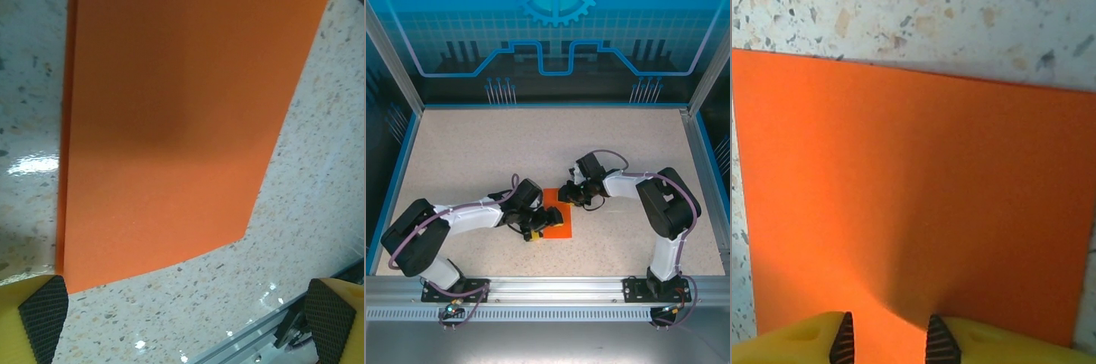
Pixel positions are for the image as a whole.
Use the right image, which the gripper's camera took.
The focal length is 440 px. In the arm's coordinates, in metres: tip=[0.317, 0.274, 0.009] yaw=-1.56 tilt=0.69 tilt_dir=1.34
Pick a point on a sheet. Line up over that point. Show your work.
Sheet: at (921, 188)
Going straight down, the gripper lands at: (910, 321)
Offset right in the picture ≈ 0.003 m
Offset up in the picture ≈ 0.032 m
Picture right, in the arm's axes = (cos(yaw), sin(yaw)) = (cos(-1.56), sin(-1.56)) = (0.011, -1.000)
Picture up, in the arm's axes = (-sin(yaw), cos(yaw)) = (1.000, 0.011)
Move = offset right · picture right + offset up · picture up = 0.003 · (0.011, -1.000) + 0.032 · (1.000, 0.011) = (0.032, -0.003) m
Target = tip + move = (0.317, 0.274) + (0.032, -0.003) = (0.349, 0.271) m
Length of the move = √(0.032² + (-0.003)²) = 0.032 m
Lined up before the move (within 0.02 m)? 0.032 ≥ 0.02, so no
